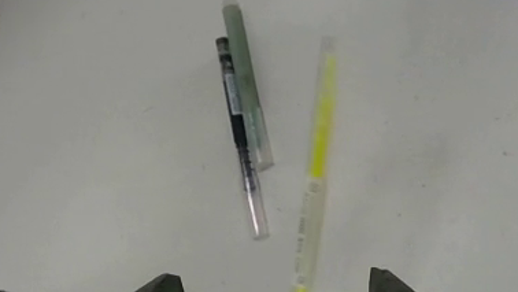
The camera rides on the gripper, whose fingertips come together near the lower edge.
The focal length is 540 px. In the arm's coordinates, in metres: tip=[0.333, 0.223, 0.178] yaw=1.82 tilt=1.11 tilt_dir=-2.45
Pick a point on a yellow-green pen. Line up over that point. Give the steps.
Yellow-green pen: pixel (326, 87)
Where the gripper would land: (492, 267)
Offset right in the image ≈ -0.093 m
Offset up in the image ≈ 0.107 m
Image right, in the arm's axes = (cos(yaw), sin(yaw)) = (cos(1.82), sin(1.82)) = (-0.247, 0.969)
Image up, in the arm's axes = (-sin(yaw), cos(yaw)) = (-0.969, -0.247)
Move = offset right * image right + offset up * image up = -0.093 * (-0.247, 0.969) + 0.107 * (-0.969, -0.247) = (-0.081, -0.117) m
New position = tip + move = (0.333, 0.223) + (-0.081, -0.117) = (0.252, 0.106) m
Distance to move = sqrt((-0.081)^2 + (-0.117)^2) = 0.142 m
Lined up before the move (within 0.02 m)? 0.142 >= 0.02, so no
